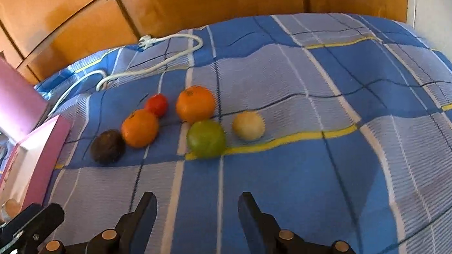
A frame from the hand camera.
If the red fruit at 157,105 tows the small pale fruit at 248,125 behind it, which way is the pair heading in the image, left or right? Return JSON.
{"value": "left"}
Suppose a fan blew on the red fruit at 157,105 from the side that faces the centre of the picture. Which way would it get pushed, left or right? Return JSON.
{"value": "left"}
